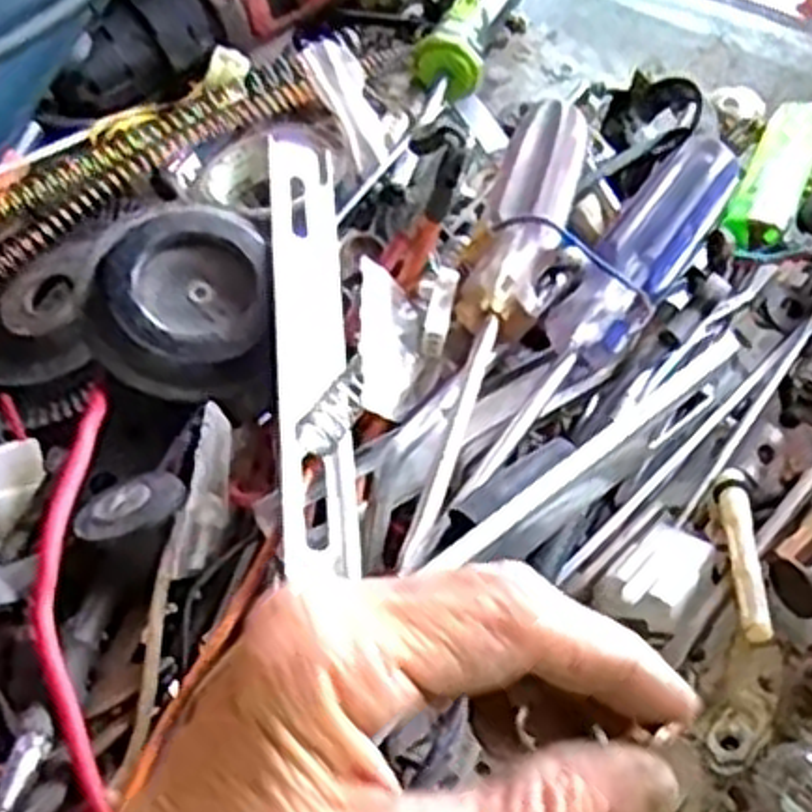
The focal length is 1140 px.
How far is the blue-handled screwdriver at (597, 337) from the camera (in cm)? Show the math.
Opposite edges: (726, 144), (455, 499)
True size across the line of sight ≈ 13.8 cm
Size in pixels = √((726 − 455)² + (499 − 144)²) = 447 px
Depth = focal length × true size ÷ size in pixels = 1140 × 13.8 ÷ 447 = 35.2 cm
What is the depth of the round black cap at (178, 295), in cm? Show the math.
Opposite edges: (177, 203), (177, 402)
True size across the line of sight ≈ 6.0 cm
Size in pixels = 402 − 203 = 199 px
Depth = focal length × true size ÷ size in pixels = 1140 × 6.0 ÷ 199 = 34.4 cm
